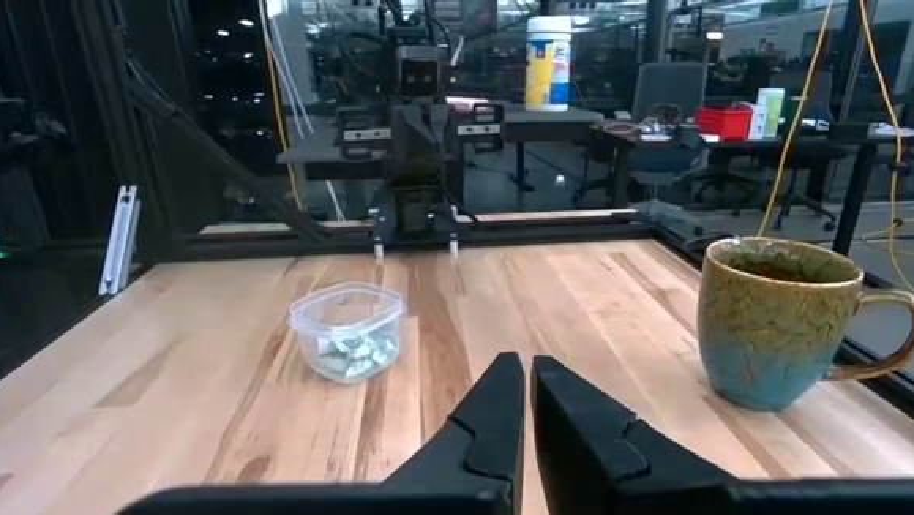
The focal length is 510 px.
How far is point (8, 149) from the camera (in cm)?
68.6
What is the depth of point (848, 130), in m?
2.782
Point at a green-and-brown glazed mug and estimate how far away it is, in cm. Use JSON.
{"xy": [782, 297], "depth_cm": 33.7}
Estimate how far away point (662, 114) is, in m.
2.752
